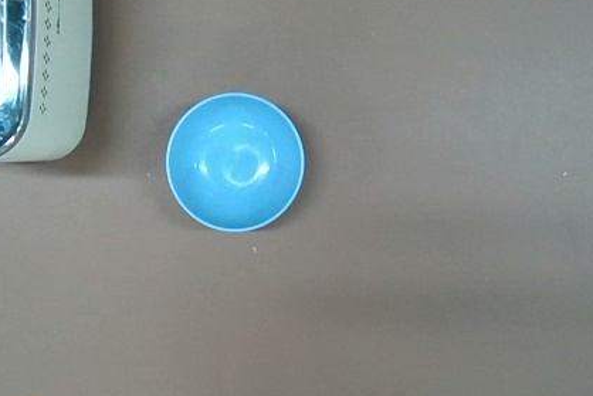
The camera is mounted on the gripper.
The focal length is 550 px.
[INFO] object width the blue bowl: 5.4 inches
